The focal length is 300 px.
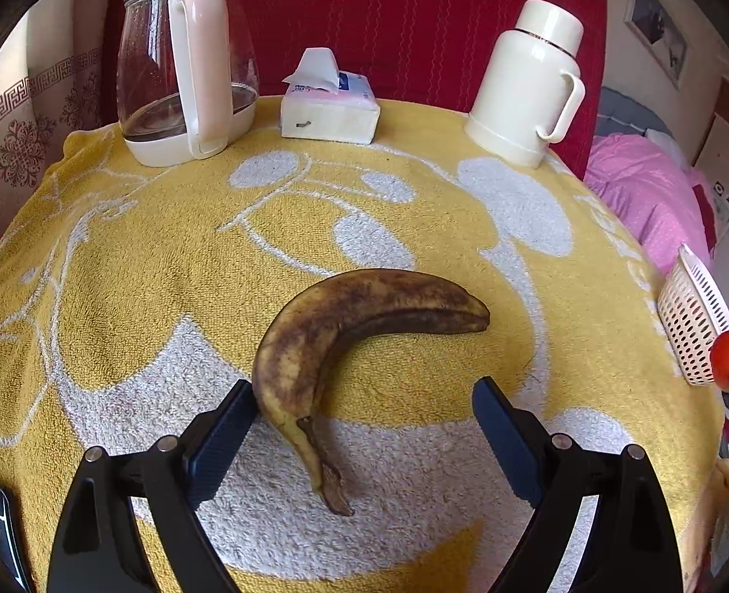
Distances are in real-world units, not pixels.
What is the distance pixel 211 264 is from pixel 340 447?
117 millimetres

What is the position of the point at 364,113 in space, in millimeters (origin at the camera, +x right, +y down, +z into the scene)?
(0, -171, 239)

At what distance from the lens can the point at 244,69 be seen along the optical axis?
0.218 meters

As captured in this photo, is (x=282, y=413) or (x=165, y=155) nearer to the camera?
(x=282, y=413)

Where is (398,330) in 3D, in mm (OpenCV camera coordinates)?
(15, 15, 133)

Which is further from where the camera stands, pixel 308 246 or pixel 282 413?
pixel 308 246

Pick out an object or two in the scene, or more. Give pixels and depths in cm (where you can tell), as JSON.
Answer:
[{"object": "glass kettle", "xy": [185, 79]}, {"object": "tissue box", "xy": [329, 107], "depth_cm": 23.1}, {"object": "overripe brown banana", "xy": [348, 329], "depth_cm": 11.7}, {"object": "white thermos", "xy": [531, 79], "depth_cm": 23.6}, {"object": "yellow towel", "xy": [175, 271], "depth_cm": 14.1}]

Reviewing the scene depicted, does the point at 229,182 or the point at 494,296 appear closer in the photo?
the point at 494,296

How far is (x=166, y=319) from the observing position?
12.5 centimetres

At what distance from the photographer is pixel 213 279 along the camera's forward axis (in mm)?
144

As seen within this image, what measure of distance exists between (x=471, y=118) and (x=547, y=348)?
337 mm

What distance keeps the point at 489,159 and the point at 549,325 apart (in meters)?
0.227

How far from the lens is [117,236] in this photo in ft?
0.473

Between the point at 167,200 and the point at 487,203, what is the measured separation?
0.258 m

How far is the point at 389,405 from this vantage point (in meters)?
0.123

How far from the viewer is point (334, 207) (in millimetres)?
187

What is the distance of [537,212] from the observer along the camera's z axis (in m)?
0.247

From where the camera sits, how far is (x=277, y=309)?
0.142 m
